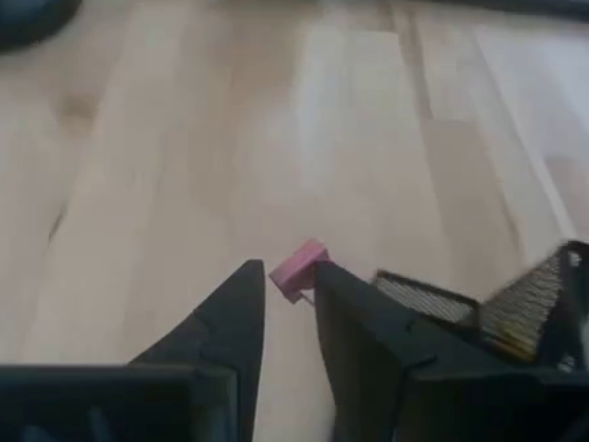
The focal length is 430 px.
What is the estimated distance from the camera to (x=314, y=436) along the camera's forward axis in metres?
0.204

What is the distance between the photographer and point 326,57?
14.21 inches

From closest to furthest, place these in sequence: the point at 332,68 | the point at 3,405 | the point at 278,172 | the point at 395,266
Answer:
1. the point at 3,405
2. the point at 395,266
3. the point at 278,172
4. the point at 332,68

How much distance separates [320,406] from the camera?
21.2 centimetres

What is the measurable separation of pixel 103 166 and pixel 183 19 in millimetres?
171

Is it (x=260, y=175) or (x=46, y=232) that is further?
(x=260, y=175)

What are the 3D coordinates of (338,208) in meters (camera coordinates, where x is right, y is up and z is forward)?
(0.027, 0.008, 0.279)

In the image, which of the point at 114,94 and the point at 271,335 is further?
the point at 114,94

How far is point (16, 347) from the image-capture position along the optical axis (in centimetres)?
19.6

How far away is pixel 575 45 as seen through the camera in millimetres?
435

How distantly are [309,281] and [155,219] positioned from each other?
16.0 centimetres

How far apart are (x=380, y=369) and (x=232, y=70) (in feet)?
1.006

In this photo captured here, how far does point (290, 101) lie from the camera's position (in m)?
0.326

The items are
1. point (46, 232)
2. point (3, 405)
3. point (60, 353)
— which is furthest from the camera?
point (46, 232)

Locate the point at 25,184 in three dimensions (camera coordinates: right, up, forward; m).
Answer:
(-0.164, 0.022, 0.244)

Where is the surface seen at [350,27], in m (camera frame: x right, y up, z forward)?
(0.049, 0.175, 0.392)

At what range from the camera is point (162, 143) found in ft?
0.923

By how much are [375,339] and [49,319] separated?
19.6 cm

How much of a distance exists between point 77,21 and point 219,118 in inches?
6.15

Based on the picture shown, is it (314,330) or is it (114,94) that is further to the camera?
(114,94)

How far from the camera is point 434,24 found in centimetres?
41.7

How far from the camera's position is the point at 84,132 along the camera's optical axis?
0.898 ft
